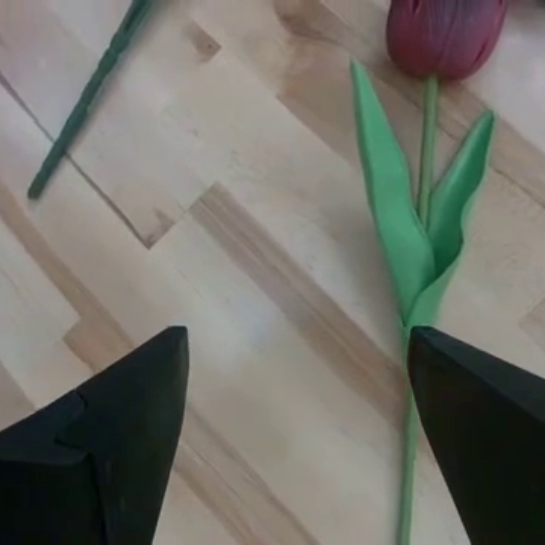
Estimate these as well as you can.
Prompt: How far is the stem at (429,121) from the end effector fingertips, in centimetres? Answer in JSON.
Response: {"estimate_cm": 12.6}

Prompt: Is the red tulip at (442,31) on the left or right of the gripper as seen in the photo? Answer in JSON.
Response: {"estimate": "right"}

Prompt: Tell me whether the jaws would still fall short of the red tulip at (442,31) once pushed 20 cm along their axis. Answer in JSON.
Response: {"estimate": false}

